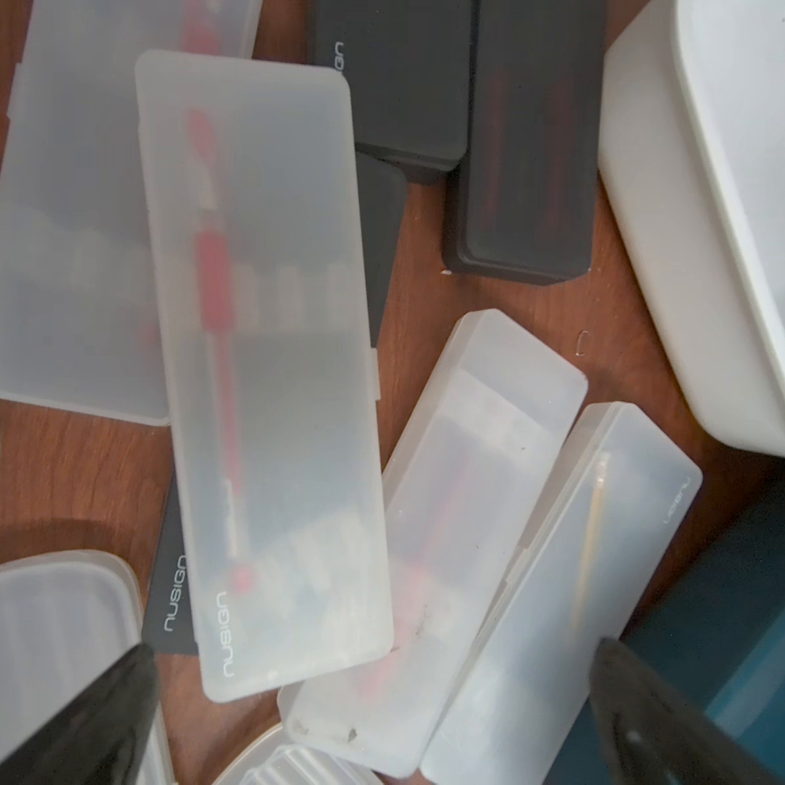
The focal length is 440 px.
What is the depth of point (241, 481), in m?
0.15
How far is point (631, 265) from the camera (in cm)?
24.8
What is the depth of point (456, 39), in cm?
19.6
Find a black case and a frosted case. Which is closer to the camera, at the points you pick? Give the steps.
Black case: at (521, 208), depth ≈ 20.2 cm
Frosted case: at (246, 126), depth ≈ 14.8 cm
Comparison: 14.8 < 20.2
Closer: frosted case
